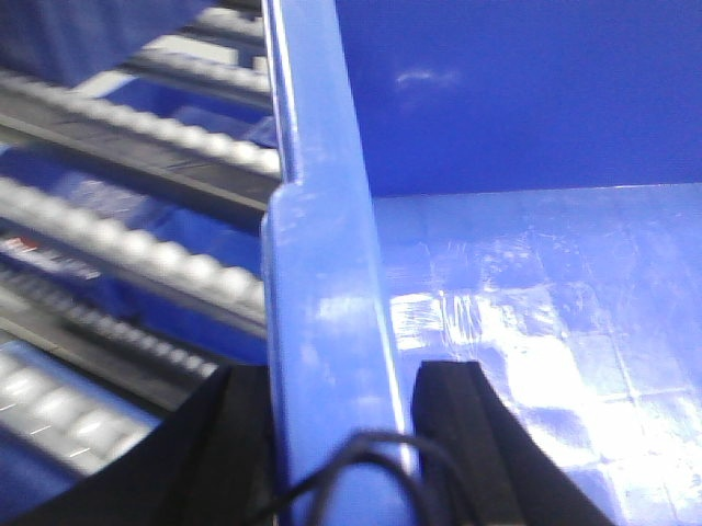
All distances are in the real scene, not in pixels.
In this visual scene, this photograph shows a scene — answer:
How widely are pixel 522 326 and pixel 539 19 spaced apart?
0.504 ft

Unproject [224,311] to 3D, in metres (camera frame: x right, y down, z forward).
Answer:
(-0.094, 0.061, 0.457)

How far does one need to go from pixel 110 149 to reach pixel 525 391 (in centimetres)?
42.4

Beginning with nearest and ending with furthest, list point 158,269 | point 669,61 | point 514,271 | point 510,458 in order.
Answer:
point 510,458 → point 669,61 → point 514,271 → point 158,269

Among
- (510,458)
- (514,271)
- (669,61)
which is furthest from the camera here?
(514,271)

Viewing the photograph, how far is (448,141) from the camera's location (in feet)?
0.943

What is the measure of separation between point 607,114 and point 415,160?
0.100 m

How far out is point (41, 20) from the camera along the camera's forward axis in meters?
0.546

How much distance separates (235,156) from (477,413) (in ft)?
1.410

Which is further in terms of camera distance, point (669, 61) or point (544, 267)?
point (544, 267)

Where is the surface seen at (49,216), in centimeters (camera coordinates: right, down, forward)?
(-28.6, -2.4, 54.7)

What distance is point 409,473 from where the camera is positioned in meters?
0.092

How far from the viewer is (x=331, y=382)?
100mm

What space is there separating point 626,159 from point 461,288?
0.410 ft

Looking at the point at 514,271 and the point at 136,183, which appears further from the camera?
the point at 136,183

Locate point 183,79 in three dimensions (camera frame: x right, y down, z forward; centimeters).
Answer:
(-20.4, -21.4, 72.7)

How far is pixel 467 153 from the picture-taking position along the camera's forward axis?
299 mm

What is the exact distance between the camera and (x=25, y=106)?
0.566 meters

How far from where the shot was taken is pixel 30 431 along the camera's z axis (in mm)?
387

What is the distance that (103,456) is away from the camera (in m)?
0.374

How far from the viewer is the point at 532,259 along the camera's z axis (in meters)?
0.311

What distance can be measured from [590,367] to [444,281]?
0.087 meters

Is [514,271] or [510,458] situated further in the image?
[514,271]
